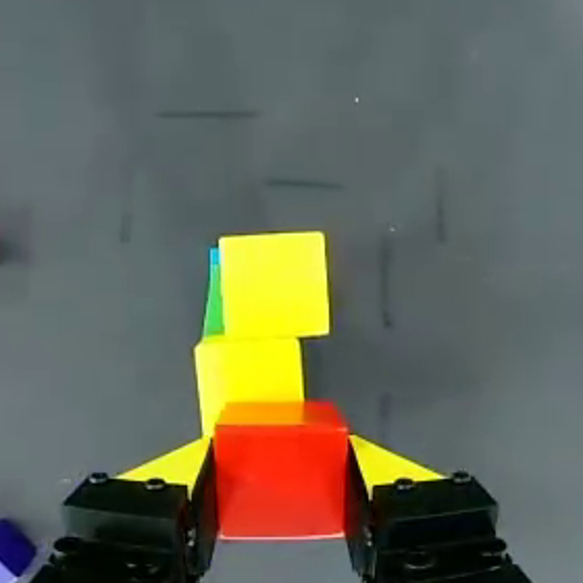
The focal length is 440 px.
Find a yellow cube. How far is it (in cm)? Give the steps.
Pixel: (275, 277)
Edges: (220, 288), (324, 283)
Size in pixels = sqrt((324 - 220)^2 + (288 - 283)^2) = 104 px
True size: about 2.9 cm
Distance from the camera = focal length * true size / size in pixels = 440 * 2.9 / 104 = 12.3 cm
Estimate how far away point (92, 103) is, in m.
0.203
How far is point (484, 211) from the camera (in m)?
0.224
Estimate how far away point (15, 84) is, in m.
0.197
